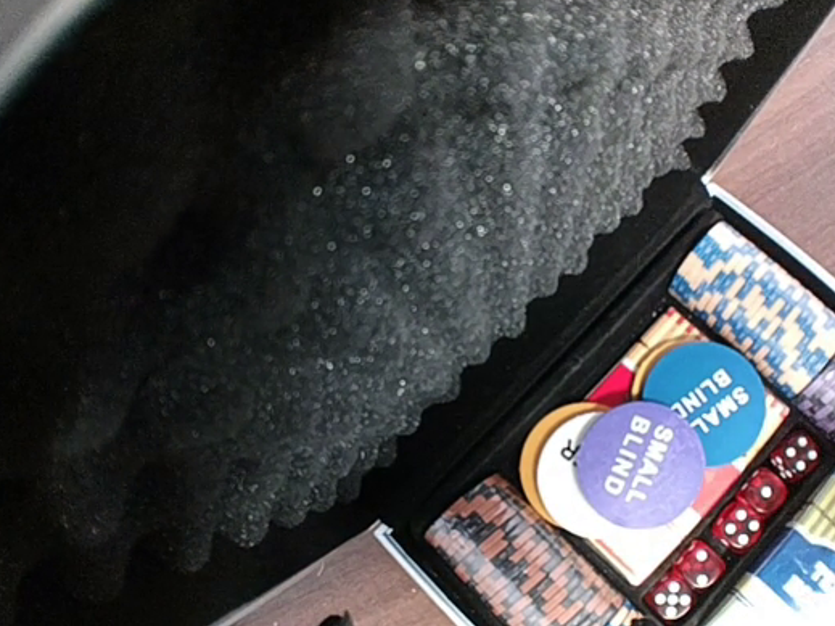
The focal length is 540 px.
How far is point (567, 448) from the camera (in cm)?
19.7
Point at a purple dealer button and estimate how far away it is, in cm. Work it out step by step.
Location: (641, 454)
Edges: (596, 510), (684, 422)
Span in the image = sqrt((684 - 596)^2 + (510 - 422)^2) = 124 px
True span: about 4.5 cm
Depth = focal length * true span / span in the image = 540 * 4.5 / 124 = 19.6 cm
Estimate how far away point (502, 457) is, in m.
0.203
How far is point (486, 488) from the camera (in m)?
0.193
